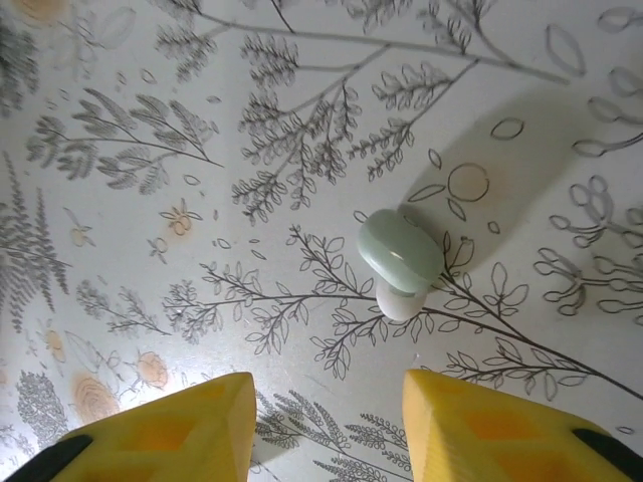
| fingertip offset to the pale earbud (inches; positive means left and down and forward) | -1, -1, 0 |
